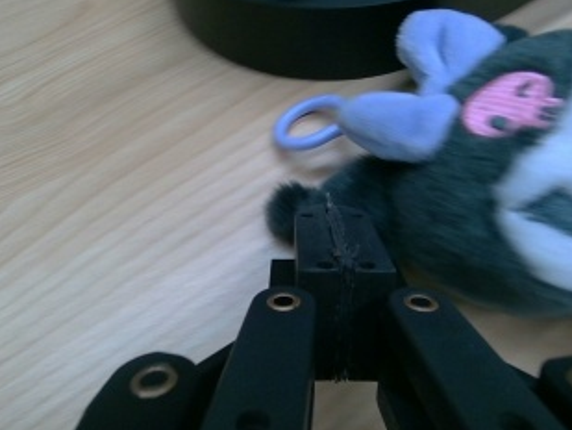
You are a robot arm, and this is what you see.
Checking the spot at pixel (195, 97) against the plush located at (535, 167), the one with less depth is the plush located at (535, 167).
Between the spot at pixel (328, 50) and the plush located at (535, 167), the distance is 8.7 centimetres.
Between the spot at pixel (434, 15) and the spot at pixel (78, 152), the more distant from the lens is the spot at pixel (78, 152).
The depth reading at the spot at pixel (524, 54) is 9.2 centimetres.
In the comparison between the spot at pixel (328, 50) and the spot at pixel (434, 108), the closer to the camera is the spot at pixel (434, 108).
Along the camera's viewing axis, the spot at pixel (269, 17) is 13.9 centimetres out.
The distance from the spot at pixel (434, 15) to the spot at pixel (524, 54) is 2.3 centimetres.
